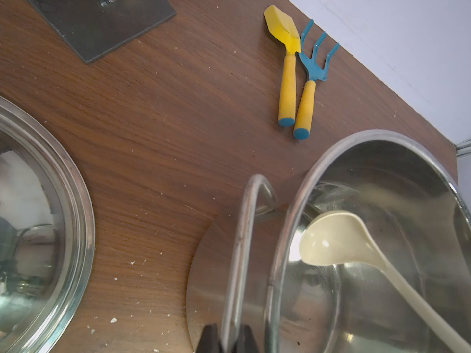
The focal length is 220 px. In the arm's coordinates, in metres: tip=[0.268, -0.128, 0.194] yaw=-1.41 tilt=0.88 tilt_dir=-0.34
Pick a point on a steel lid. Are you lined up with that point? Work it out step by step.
Steel lid: at (2, 214)
Where the gripper would land if lowered straight down: (145, 286)
Error right in the picture ≈ -0.128 m
Error up in the picture ≈ 0.063 m
Picture right, in the arm's axes = (cos(yaw), sin(yaw)) = (cos(-1.41), sin(-1.41)) = (0.160, -0.987)
Picture up, in the arm's axes = (-sin(yaw), cos(yaw)) = (0.987, 0.160)
Move = error right × picture right + error up × picture up = -0.128 × (0.160, -0.987) + 0.063 × (0.987, 0.160) = (0.042, 0.136) m
Target = tip + move = (0.268, -0.128) + (0.042, 0.136) = (0.310, 0.008) m
Length of the move = √(0.042² + 0.136²) = 0.142 m
Lined up (within 0.02 m)? 0.142 ≥ 0.02, so no
